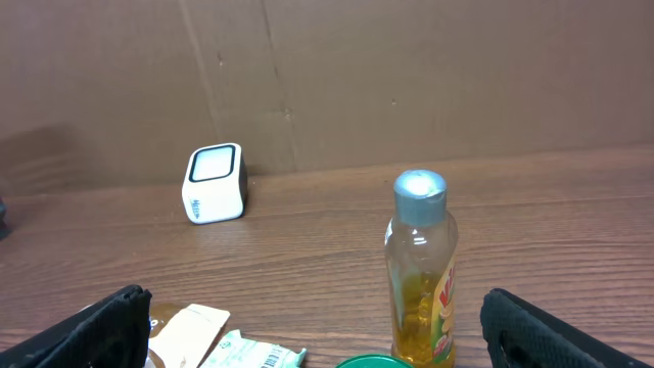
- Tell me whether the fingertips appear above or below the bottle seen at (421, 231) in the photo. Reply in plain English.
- The fingertips appear below the bottle seen at (421, 231) in the photo.
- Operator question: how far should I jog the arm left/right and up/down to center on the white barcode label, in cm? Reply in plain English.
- Needs 4.0 centimetres to the left and 16.8 centimetres down to point at the white barcode label.
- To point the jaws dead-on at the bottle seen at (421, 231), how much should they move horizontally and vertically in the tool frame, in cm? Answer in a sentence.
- The in-plane displacement from the gripper axis to the bottle seen at (421, 231) amounts to 5.8 centimetres to the right and 3.7 centimetres down.
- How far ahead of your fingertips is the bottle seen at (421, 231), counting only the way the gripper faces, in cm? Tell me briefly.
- Around 9.6 centimetres to go.
